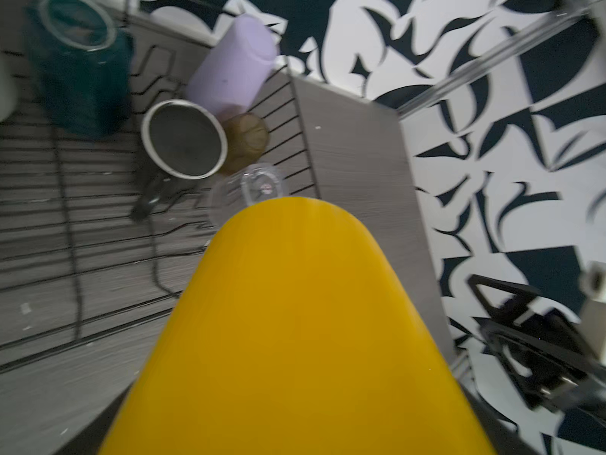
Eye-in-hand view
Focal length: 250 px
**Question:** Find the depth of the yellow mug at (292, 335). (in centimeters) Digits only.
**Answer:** 6.0

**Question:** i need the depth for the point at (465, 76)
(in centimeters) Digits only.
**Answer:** 75.5

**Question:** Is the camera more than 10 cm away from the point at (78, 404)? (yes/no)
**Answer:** yes

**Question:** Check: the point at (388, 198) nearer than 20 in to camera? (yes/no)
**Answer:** no

